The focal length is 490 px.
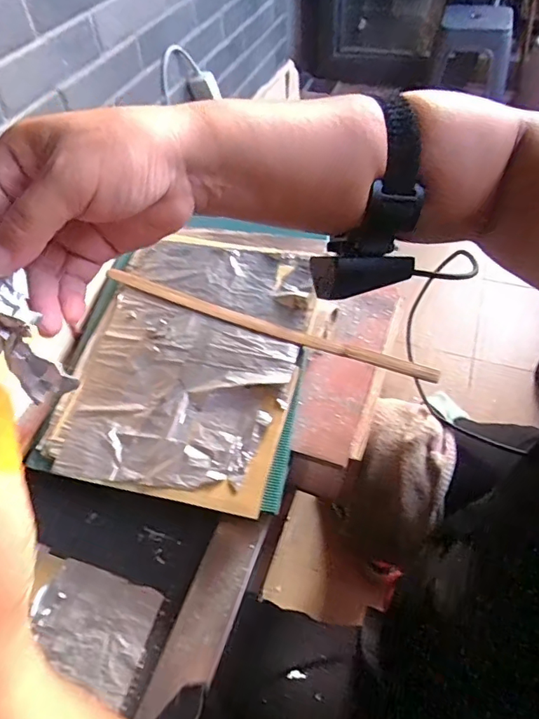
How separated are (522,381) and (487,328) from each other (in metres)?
0.149

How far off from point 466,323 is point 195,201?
1095mm

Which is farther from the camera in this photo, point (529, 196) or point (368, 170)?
point (529, 196)

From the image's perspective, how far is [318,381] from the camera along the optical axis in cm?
49.7

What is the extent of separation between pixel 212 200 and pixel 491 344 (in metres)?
1.124

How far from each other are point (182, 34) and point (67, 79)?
1.258ft

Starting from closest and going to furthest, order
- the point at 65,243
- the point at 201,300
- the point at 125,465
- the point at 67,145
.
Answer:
the point at 67,145, the point at 65,243, the point at 125,465, the point at 201,300

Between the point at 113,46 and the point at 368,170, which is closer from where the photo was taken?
the point at 368,170

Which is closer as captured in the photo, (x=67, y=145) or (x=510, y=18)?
(x=67, y=145)

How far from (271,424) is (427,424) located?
21.7 centimetres

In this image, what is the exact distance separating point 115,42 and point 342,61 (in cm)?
170.2

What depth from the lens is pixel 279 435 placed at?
430 mm

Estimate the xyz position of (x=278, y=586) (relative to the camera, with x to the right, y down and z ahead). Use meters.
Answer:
(0.016, 0.419, 0.941)

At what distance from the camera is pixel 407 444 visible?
55.2 centimetres

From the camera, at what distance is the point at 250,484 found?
1.349ft

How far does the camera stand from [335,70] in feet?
7.491

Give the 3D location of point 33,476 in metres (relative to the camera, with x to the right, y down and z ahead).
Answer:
(-0.221, 0.108, 0.471)

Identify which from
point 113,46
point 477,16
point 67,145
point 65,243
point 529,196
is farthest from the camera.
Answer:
point 477,16

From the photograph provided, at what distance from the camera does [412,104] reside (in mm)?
281

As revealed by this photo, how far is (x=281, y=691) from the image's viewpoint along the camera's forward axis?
451 mm

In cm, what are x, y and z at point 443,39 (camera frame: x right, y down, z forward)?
(67.2, -123.1, 181.2)

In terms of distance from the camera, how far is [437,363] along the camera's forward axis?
1.213 metres

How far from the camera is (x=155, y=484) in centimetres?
42.1
